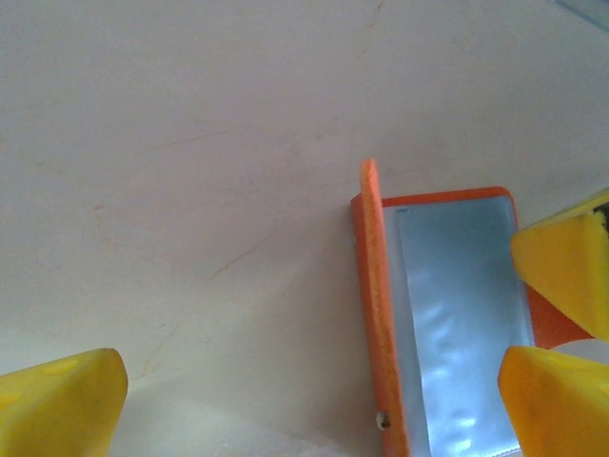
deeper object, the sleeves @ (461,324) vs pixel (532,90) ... Pixel (532,90).
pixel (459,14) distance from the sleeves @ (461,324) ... 13.2 centimeters.
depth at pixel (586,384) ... 6.9 centimeters.
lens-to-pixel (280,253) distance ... 13.6 centimeters.
